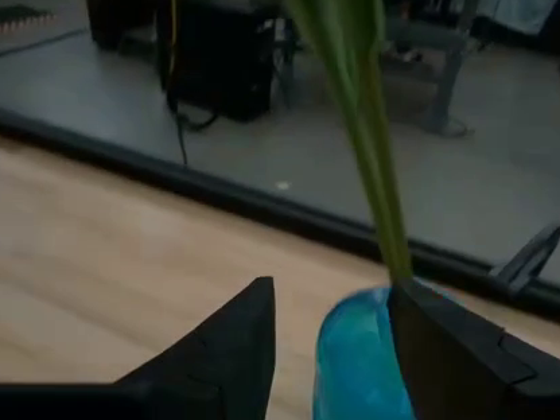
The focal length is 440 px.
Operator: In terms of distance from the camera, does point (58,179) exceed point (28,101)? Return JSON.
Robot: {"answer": false}
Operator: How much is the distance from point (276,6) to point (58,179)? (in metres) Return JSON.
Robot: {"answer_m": 2.19}
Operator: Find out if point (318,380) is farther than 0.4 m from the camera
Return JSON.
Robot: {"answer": false}
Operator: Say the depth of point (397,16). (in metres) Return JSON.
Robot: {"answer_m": 2.46}
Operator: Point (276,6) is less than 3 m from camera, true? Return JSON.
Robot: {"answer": true}
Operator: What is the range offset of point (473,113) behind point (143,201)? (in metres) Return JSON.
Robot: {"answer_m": 2.37}
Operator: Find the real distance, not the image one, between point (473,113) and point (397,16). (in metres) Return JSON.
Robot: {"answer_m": 0.78}
